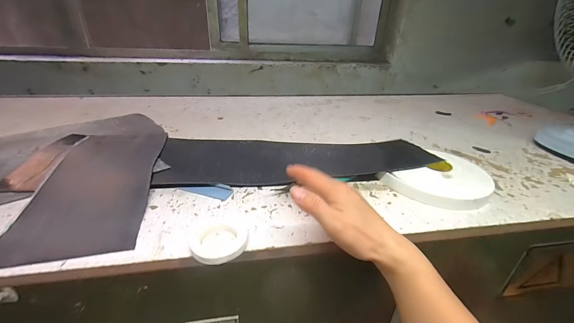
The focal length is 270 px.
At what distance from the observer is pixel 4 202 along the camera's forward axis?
0.342 meters

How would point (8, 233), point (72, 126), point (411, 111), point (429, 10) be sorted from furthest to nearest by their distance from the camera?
point (429, 10) > point (411, 111) > point (72, 126) > point (8, 233)

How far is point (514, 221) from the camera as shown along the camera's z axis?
13.60 inches

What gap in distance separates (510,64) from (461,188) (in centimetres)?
185.3

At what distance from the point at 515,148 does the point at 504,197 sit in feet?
0.757

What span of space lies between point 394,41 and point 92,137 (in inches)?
63.05

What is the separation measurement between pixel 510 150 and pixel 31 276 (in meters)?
0.761

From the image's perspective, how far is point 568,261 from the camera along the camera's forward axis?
37.5 cm

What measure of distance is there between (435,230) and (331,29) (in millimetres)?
1547

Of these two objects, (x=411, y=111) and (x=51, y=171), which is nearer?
(x=51, y=171)

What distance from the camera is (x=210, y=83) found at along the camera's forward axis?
154.5cm

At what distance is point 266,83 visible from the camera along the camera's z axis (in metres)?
1.586

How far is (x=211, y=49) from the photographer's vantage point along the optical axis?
5.203 ft

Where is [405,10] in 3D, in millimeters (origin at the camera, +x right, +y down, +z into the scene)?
(651, -834, 1471)

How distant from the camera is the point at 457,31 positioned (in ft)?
5.167

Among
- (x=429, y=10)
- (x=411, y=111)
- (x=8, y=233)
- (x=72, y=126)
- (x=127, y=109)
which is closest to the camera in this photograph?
(x=8, y=233)

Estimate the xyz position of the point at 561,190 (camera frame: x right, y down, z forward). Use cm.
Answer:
(42.4, 4.4, 41.3)

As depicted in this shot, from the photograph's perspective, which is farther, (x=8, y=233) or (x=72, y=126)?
(x=72, y=126)

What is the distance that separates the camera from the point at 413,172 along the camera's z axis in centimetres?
40.1

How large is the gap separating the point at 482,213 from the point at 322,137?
30.6 cm

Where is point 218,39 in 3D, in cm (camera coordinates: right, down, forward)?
(-40.3, -71.2, 156.2)

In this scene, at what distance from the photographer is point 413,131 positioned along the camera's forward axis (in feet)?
1.998

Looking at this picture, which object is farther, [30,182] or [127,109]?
[127,109]
